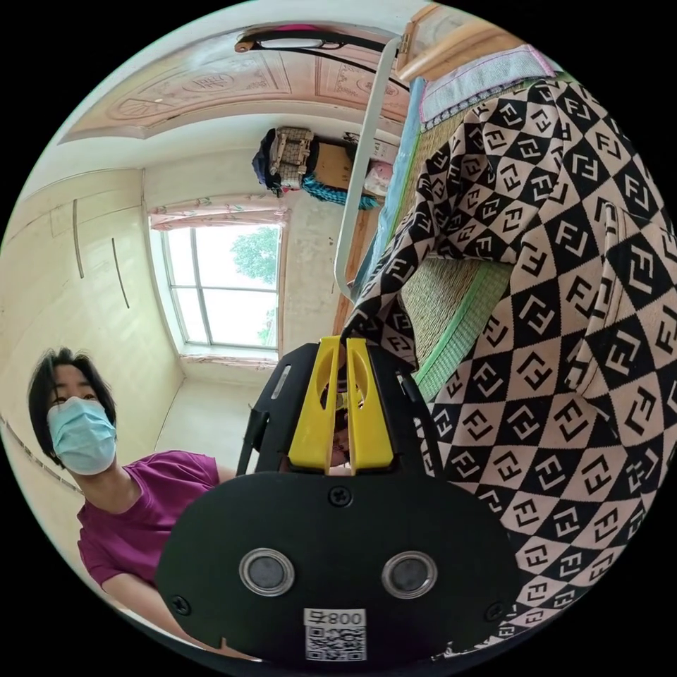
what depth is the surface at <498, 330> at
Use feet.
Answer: 0.4 ft
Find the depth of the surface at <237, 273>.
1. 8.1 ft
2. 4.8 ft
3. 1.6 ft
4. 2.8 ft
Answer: 1
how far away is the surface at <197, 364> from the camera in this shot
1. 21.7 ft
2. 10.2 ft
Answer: 2
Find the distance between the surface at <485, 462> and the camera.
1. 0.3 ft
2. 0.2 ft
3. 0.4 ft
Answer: 3
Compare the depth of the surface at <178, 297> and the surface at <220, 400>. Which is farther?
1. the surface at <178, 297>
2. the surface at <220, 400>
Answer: 2
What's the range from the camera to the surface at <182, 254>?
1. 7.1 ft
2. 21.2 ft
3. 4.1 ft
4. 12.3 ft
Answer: 1
